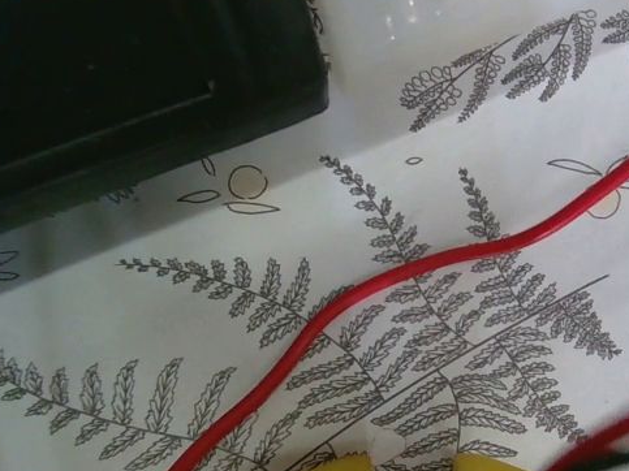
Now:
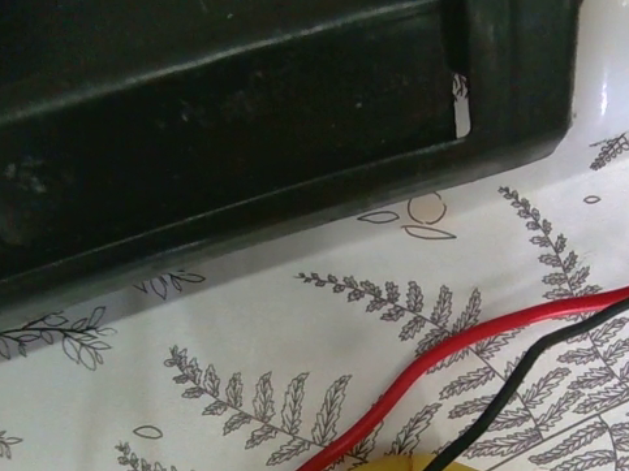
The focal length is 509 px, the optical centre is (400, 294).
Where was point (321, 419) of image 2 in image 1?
[154, 406]
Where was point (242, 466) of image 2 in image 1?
[74, 464]
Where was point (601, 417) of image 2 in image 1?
[440, 372]
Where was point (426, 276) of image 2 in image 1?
[253, 251]
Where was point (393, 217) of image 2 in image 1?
[214, 196]
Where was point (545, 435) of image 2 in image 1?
[385, 396]
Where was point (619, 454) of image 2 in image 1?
[461, 407]
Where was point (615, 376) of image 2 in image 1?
[451, 331]
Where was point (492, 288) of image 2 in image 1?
[323, 257]
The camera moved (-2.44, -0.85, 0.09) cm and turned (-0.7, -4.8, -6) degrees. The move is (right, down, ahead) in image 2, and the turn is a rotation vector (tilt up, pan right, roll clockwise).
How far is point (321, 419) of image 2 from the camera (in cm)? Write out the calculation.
Same point in image 1: (154, 406)
Lens distortion: small
With the camera's turn undone = (154, 406) rotated by (0.7, 4.8, 6) degrees = (196, 372)
Parallax in x = 196 - 321 = -125 px
Pixels from centre = 196 - 400 = -204 px
Depth = (focal length * move right - pixels from centre * move ahead) / parallax = (509 * (-2.44) - (-204) * 0.09) / (-125) = (-1241.96 - (-18.36)) / (-125) = -1223.6 / (-125) = 9.8 cm
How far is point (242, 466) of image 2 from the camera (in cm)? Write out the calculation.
Same point in image 1: (74, 464)
Lens distortion: small
With the camera's turn undone = (74, 464) rotated by (0.7, 4.8, 6) degrees = (118, 418)
Parallax in x = 118 - 242 = -124 px
Pixels from centre = 118 - 400 = -282 px
Depth = (focal length * move right - pixels from centre * move ahead) / parallax = (509 * (-2.44) - (-282) * 0.09) / (-124) = (-1241.96 - (-25.38)) / (-124) = -1216.58 / (-124) = 9.8 cm
